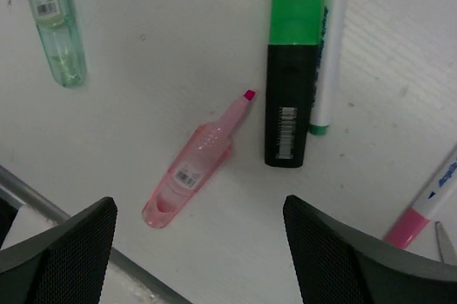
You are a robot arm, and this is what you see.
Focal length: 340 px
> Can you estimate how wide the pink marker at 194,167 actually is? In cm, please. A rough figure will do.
around 3 centimeters
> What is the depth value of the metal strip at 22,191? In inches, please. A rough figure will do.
around 11 inches
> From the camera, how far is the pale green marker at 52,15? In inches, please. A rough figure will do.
around 8 inches
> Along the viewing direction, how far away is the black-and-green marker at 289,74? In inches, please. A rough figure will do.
around 8 inches
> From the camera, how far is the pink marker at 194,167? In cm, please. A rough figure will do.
around 23 centimeters
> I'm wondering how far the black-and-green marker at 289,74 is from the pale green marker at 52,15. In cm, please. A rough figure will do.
around 15 centimeters
